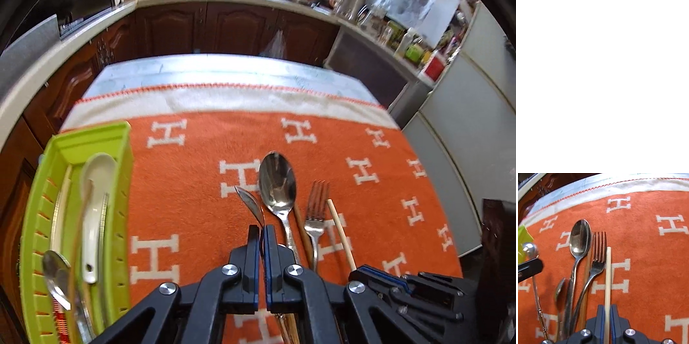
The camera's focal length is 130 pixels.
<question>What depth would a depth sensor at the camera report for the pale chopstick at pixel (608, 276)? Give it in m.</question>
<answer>around 0.146 meters</answer>
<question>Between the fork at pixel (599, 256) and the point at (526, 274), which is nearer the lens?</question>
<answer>the point at (526, 274)</answer>
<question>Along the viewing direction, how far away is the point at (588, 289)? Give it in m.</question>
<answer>around 0.150 meters</answer>
